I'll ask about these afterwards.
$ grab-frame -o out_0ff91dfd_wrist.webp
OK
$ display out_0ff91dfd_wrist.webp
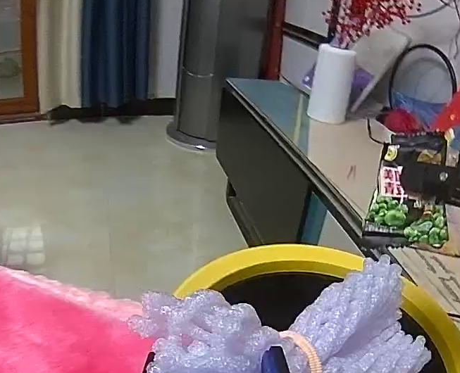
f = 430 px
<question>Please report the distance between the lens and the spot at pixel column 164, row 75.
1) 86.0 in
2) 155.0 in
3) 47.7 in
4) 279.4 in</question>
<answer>1</answer>
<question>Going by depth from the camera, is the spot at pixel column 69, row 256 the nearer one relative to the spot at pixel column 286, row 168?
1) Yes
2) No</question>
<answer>2</answer>
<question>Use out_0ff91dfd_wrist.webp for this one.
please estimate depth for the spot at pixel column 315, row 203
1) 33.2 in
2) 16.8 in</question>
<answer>1</answer>
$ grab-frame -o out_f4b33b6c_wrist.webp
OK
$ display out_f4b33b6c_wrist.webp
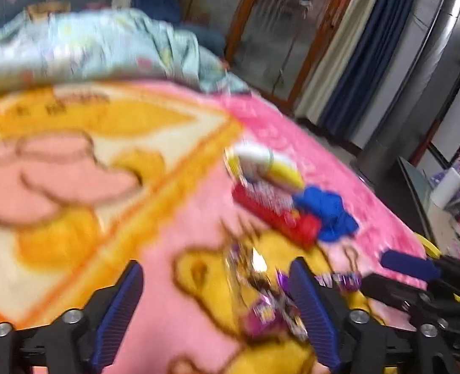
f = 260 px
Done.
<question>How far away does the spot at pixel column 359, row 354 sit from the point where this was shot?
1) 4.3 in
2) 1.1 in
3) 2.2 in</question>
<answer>3</answer>
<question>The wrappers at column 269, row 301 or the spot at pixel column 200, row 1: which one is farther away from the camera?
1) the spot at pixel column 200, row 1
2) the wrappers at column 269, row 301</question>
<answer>1</answer>
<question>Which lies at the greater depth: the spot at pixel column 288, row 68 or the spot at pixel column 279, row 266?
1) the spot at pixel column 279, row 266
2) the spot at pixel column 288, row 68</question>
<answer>2</answer>
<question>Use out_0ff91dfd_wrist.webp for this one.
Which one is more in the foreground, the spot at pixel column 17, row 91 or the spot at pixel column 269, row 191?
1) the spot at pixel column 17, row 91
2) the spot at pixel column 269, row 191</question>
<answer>2</answer>
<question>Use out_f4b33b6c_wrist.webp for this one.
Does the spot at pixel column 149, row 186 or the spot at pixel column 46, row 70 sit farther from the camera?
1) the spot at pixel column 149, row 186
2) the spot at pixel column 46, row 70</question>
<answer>2</answer>
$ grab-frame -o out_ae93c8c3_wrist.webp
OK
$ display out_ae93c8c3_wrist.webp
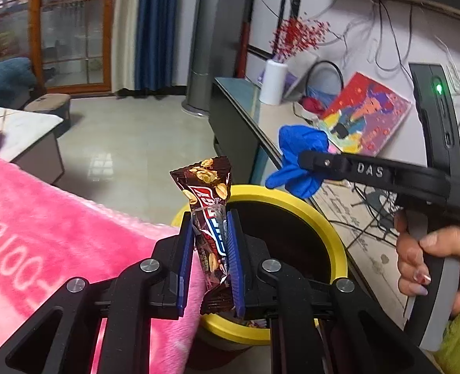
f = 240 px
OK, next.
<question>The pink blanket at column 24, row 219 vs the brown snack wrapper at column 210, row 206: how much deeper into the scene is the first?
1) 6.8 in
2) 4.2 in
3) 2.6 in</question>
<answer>2</answer>
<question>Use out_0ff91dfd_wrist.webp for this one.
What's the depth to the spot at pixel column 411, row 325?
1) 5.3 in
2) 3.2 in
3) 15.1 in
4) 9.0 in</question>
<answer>3</answer>
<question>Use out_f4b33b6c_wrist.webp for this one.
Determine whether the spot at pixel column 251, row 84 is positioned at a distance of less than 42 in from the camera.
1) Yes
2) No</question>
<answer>2</answer>
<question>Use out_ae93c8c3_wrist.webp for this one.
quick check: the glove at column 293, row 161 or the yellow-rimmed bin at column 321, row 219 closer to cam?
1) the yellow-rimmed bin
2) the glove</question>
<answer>2</answer>
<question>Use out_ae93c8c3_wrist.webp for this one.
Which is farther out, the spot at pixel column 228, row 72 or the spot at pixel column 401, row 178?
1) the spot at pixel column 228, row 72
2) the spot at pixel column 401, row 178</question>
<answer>1</answer>
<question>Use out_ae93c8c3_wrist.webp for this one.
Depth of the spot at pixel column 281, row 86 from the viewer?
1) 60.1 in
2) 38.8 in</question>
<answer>2</answer>
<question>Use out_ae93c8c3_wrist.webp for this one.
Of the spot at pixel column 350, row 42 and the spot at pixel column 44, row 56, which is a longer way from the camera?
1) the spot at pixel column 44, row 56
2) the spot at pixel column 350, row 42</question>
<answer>1</answer>
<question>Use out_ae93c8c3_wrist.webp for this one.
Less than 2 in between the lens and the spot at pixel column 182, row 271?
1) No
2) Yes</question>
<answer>1</answer>
